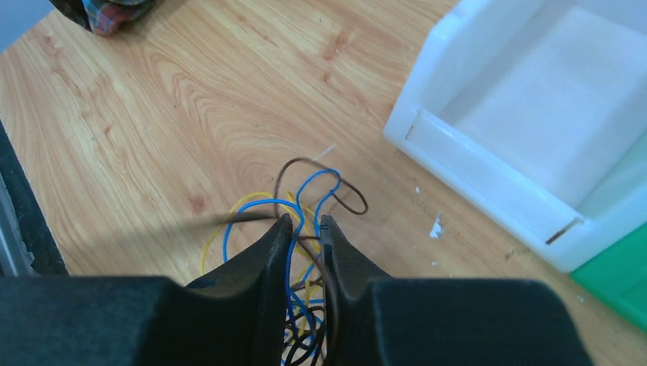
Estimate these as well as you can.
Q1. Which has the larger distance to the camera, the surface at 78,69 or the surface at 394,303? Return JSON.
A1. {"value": "surface at 78,69"}

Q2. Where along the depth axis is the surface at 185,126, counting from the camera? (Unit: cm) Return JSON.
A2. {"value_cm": 28.0}

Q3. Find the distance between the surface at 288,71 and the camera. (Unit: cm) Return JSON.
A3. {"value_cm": 27.4}

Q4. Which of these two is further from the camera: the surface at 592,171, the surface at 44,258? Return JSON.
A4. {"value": "surface at 44,258"}

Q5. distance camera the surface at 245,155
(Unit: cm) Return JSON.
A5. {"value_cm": 25.7}

